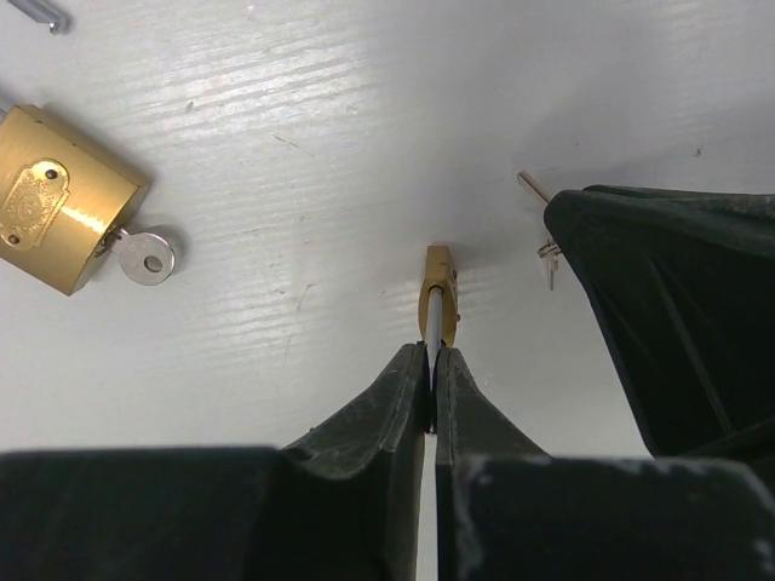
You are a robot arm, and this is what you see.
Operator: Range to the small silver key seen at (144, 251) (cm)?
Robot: 17.9
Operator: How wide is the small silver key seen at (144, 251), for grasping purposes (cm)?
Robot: 2.1
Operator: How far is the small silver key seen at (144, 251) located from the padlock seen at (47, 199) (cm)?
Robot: 3.1
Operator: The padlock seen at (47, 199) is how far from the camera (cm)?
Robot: 16.0
